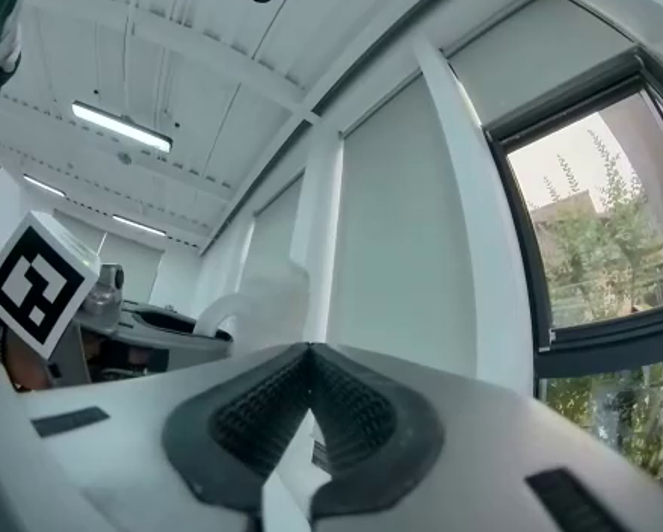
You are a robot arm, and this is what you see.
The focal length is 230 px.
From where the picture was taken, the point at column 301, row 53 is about one hundred fifteen centimetres away.
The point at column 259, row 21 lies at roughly ninety-one centimetres from the camera.
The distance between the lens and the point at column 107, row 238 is three hundred eighty-six centimetres.
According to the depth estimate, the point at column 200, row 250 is four hundred eighty-two centimetres from the camera.
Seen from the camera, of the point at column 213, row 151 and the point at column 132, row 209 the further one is the point at column 132, row 209.
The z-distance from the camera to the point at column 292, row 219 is one hundred eighty-four centimetres.
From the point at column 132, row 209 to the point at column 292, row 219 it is three hundred sixty-one centimetres.
